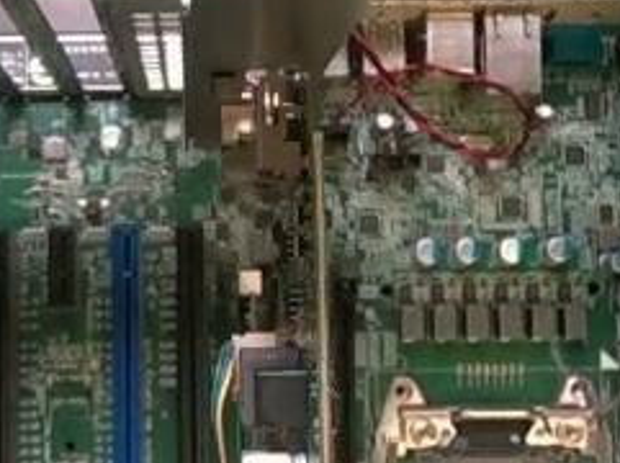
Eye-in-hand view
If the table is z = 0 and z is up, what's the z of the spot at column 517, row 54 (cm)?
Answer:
3.8
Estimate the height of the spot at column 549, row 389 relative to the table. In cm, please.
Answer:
0.0
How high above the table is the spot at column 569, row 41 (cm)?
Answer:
1.8
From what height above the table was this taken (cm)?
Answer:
33.0
